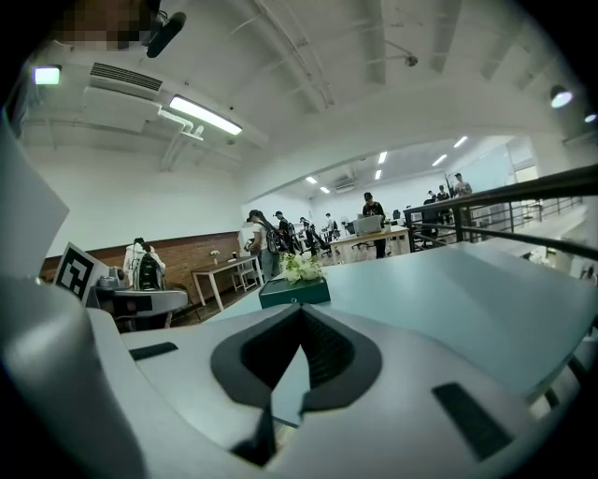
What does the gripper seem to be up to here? The gripper is held over the table facing a dark green box-like object, but it isn't clear what task is under way.
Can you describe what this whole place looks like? It is a large, bright indoor space with white walls, a white ceiling with exposed beams and strip lights, and a stretch of brown brick along the lower wall. Several people stand around in the background near tables, with dark railings on the right. In front, a gripper is held over a pale blue-green tabletop where a dark green box-like object sits with pale flowers by it.
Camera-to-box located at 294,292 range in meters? 0.45
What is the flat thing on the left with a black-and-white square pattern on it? A printed visual marker tag
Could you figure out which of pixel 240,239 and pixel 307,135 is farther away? pixel 240,239
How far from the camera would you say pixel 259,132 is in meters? 2.59
